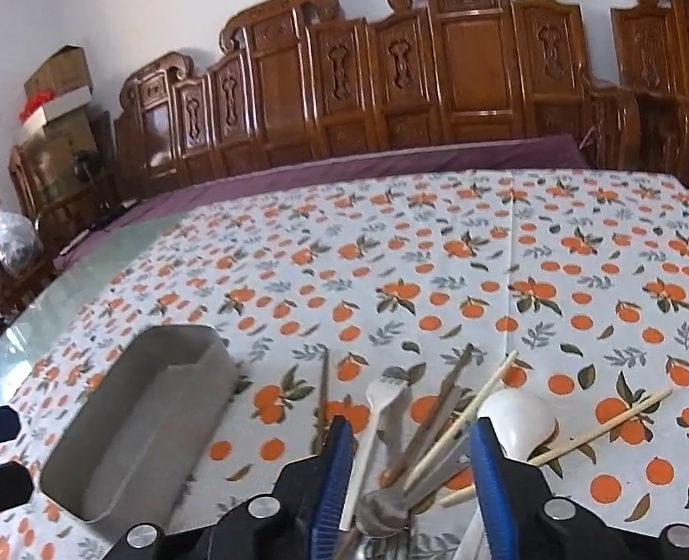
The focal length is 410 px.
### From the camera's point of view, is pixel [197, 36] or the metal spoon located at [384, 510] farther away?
pixel [197, 36]

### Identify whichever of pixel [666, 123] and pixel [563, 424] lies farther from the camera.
pixel [666, 123]

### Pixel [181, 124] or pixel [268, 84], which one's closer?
pixel [268, 84]

